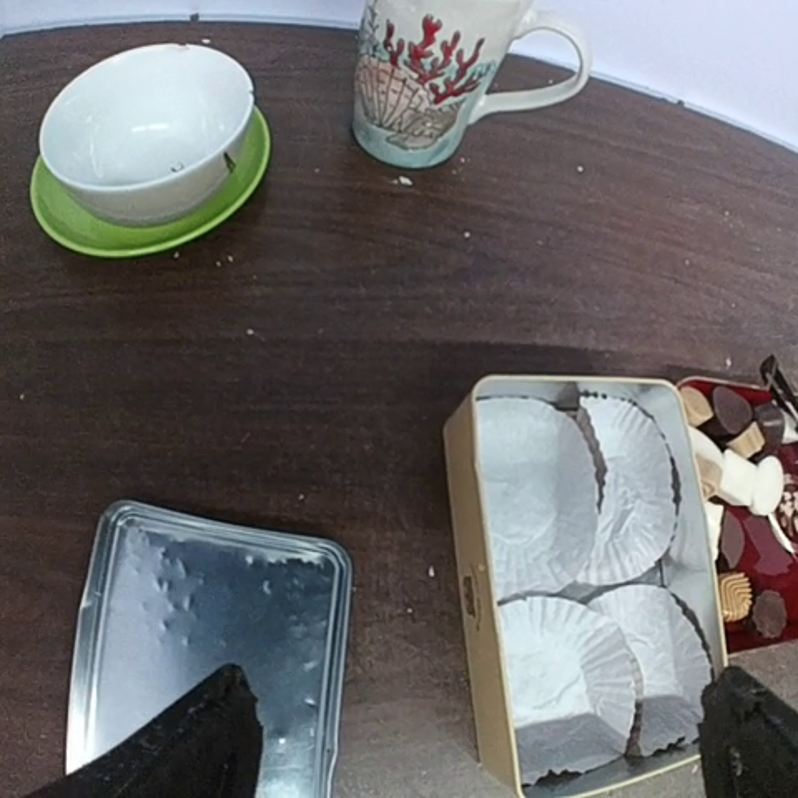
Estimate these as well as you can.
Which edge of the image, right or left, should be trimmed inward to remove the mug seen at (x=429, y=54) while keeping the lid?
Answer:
right
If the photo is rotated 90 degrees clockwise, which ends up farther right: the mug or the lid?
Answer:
the mug
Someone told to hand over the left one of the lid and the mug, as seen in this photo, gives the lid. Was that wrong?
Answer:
no
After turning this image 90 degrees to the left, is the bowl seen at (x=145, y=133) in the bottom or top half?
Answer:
bottom
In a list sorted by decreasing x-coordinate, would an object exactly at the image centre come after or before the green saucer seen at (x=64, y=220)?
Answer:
before
